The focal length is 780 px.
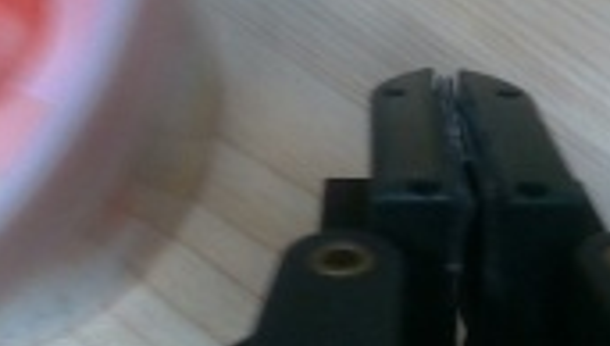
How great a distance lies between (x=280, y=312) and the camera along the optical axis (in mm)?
67

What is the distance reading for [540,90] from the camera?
0.15m

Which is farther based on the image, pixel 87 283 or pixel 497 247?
pixel 87 283

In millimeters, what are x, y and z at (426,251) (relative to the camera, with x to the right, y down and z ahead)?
(13, 8, 80)

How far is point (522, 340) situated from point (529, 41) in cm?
8.4

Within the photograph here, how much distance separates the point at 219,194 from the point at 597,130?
0.07 meters

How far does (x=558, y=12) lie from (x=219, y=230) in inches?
3.08

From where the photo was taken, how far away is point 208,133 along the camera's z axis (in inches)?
5.68

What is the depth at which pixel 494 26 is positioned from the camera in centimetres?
14.9

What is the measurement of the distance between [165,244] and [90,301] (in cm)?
1.6

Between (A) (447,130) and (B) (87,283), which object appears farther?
(B) (87,283)

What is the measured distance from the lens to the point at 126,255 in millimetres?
140

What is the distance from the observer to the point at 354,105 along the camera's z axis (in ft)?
0.48

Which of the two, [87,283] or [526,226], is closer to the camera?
[526,226]

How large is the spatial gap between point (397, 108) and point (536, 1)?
0.212 feet

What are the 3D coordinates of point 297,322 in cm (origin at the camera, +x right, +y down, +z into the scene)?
(0.0, 1.2, 6.6)

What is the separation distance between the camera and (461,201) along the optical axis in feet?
0.27

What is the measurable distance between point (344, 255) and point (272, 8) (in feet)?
0.27

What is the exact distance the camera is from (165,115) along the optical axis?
0.476 feet

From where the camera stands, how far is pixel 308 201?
142 millimetres

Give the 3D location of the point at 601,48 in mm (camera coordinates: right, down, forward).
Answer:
(59, -25, 148)
